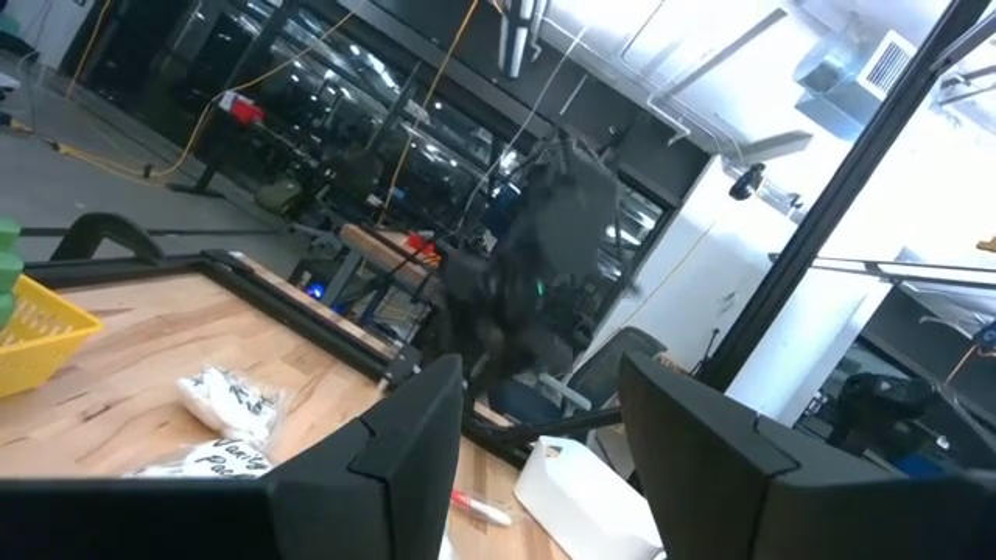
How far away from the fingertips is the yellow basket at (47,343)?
14.9 inches

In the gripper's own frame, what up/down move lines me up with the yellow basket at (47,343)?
3.6 inches down

